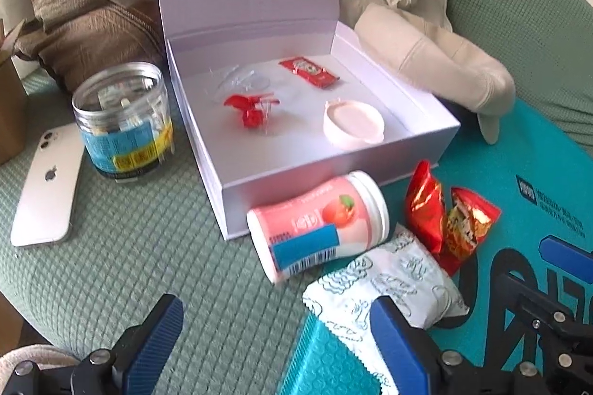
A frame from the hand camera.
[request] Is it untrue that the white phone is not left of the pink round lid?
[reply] yes
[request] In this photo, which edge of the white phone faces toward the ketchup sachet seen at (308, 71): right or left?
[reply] right
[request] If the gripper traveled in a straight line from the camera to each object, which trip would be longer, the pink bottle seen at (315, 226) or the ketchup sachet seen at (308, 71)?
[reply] the ketchup sachet
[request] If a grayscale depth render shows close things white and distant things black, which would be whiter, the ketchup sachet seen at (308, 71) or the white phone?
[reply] the white phone
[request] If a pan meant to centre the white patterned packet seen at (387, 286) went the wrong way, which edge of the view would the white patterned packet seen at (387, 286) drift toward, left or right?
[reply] right
